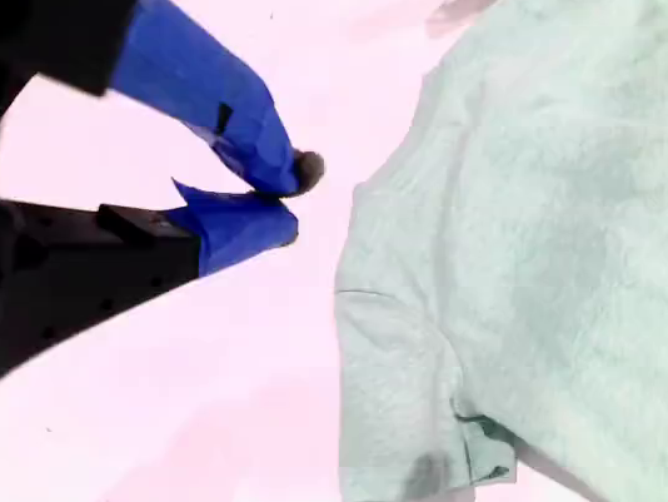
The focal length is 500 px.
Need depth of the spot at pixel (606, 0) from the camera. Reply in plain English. About 0.177 metres from the camera.
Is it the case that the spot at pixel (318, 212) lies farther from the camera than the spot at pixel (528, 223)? Yep.
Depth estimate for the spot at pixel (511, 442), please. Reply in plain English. It's roughly 0.156 metres from the lens.
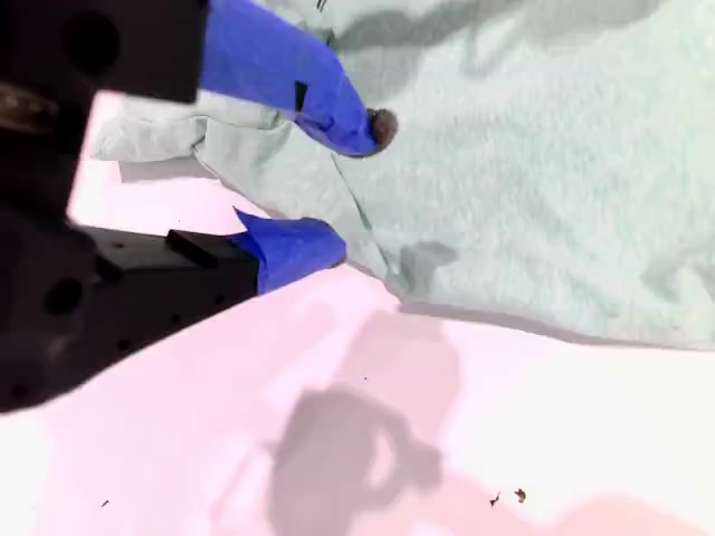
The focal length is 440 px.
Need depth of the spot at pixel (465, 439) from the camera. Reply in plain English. About 0.108 metres from the camera.
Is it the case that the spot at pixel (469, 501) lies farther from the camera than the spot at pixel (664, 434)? Yep.
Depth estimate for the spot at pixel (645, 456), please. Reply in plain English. It's roughly 0.086 metres from the lens.
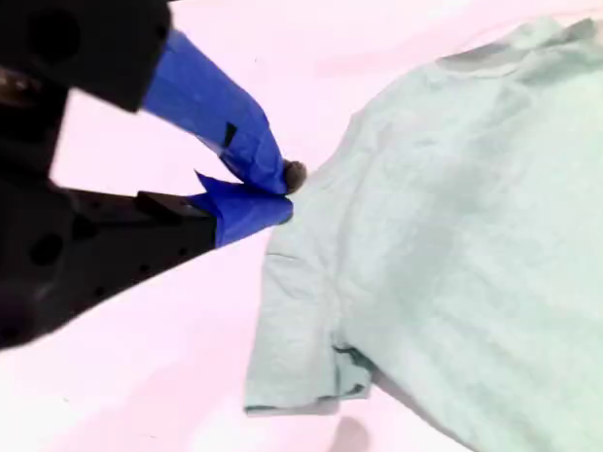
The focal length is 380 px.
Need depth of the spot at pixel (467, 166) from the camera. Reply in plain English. About 0.178 metres from the camera.
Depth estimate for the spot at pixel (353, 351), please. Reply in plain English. It's roughly 0.168 metres from the lens.
